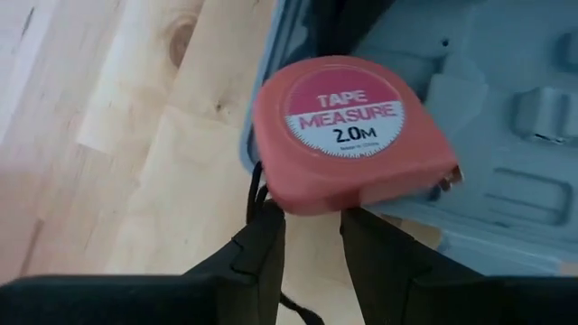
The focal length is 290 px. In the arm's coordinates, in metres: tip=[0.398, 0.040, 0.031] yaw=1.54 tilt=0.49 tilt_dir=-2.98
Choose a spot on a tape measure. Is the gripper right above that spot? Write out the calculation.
Tape measure: at (352, 135)
Going straight down, the gripper lands at: (318, 215)
Gap right in the picture ~ 0.010 m
Gap up in the picture ~ 0.024 m
Picture right, in the arm's axes = (cos(yaw), sin(yaw)) = (cos(1.54), sin(1.54)) = (0.031, 1.000)
Picture up, in the arm's axes = (-sin(yaw), cos(yaw)) = (-1.000, 0.031)
Move = gap right * picture right + gap up * picture up = 0.010 * (0.031, 1.000) + 0.024 * (-1.000, 0.031) = (-0.024, 0.011) m
Target = tip + move = (0.398, 0.040) + (-0.024, 0.011) = (0.374, 0.051) m
Distance to move = sqrt((-0.024)**2 + 0.011**2) = 0.026 m
Lined up (within 0.02 m)? 0.026 >= 0.02, so no
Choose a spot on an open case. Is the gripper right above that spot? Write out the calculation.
Open case: at (506, 135)
Going straight down, the gripper lands at: (318, 215)
Gap right in the picture ~ 0.078 m
Gap up in the picture ~ 0.032 m
Picture right, in the arm's axes = (cos(yaw), sin(yaw)) = (cos(1.54), sin(1.54)) = (0.031, 1.000)
Picture up, in the arm's axes = (-sin(yaw), cos(yaw)) = (-1.000, 0.031)
Move = gap right * picture right + gap up * picture up = 0.078 * (0.031, 1.000) + 0.032 * (-1.000, 0.031) = (-0.030, 0.079) m
Target = tip + move = (0.398, 0.040) + (-0.030, 0.079) = (0.368, 0.119) m
Distance to move = sqrt((-0.030)**2 + 0.079**2) = 0.085 m
Lined up (within 0.02 m)? 0.085 >= 0.02, so no
